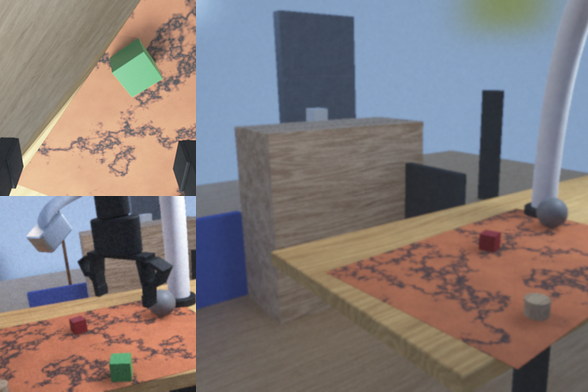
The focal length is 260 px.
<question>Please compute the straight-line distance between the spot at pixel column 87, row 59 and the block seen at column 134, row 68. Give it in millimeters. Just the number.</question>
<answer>895</answer>
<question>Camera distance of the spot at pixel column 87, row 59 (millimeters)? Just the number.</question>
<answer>1123</answer>
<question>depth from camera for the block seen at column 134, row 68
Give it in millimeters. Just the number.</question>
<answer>242</answer>
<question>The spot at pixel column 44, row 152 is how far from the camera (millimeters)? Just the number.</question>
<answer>345</answer>
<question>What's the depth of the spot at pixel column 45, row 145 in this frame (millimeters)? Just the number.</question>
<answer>339</answer>
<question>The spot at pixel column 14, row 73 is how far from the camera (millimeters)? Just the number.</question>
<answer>1153</answer>
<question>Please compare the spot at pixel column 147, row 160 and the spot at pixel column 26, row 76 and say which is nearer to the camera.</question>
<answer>spot at pixel column 147, row 160</answer>
